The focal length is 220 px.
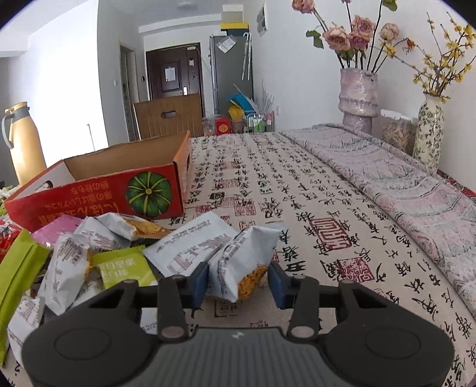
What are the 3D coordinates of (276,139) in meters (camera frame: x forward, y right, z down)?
(0.623, 0.113, -0.223)

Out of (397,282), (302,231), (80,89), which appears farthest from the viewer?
(80,89)

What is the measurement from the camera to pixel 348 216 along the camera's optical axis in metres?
0.249

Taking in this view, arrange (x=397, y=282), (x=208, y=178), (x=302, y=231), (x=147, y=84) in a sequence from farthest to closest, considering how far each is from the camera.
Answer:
(x=147, y=84)
(x=208, y=178)
(x=302, y=231)
(x=397, y=282)

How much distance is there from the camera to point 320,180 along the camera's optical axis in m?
0.347

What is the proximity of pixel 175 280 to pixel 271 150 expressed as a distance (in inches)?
18.72

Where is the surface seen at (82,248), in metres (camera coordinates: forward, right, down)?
(0.147, -0.127, 0.027)

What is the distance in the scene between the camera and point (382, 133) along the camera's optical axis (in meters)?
0.486

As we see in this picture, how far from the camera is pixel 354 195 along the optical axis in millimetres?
297

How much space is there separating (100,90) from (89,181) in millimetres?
2850

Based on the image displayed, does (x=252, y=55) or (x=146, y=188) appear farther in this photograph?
(x=252, y=55)

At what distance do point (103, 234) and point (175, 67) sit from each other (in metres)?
4.862

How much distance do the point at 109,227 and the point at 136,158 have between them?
0.919ft

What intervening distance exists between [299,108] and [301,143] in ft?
3.173

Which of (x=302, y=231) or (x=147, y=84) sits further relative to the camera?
(x=147, y=84)

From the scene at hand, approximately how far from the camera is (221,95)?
2718mm

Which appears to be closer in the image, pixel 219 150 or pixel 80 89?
pixel 219 150

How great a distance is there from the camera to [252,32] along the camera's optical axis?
7.005 ft

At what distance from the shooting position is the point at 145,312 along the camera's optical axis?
0.125 metres

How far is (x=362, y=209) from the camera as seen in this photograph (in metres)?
0.261

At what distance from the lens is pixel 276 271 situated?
4.38 inches

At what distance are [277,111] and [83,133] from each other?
242.6 cm

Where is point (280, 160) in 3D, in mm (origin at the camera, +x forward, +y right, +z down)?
(438, 84, -112)
